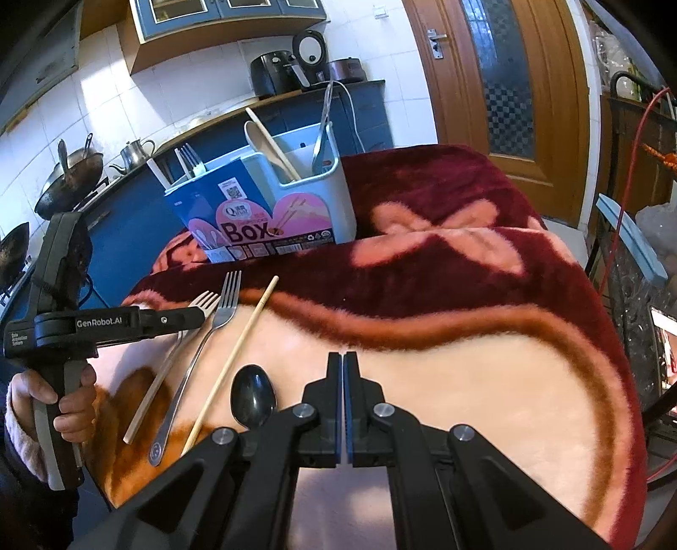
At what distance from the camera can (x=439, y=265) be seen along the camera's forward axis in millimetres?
183

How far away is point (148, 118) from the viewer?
0.735 meters

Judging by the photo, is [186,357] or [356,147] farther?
[356,147]

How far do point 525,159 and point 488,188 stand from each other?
120.0cm

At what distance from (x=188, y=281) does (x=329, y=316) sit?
0.683 feet

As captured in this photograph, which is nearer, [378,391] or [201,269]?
[378,391]

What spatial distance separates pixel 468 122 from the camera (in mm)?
1004

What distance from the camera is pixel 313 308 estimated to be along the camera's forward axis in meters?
0.188

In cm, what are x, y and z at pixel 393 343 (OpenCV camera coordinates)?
(3.2, 2.9, 14.9)

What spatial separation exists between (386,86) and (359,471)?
1646 millimetres

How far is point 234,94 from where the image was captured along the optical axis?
1007 millimetres

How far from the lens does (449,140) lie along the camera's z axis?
1142mm

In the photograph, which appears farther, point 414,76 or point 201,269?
point 414,76

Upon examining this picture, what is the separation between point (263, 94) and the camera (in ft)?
3.083

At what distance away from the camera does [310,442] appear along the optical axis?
71 mm

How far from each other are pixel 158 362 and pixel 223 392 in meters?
0.098

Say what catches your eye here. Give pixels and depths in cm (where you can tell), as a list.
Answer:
- blue utensil box (271, 211): 22.0 cm
- black spoon (253, 395): 13.2 cm
- wooden door (499, 84)
- beige fork (168, 360): 19.0 cm

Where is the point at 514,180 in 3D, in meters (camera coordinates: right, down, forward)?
(0.924, -0.601, 1.044)
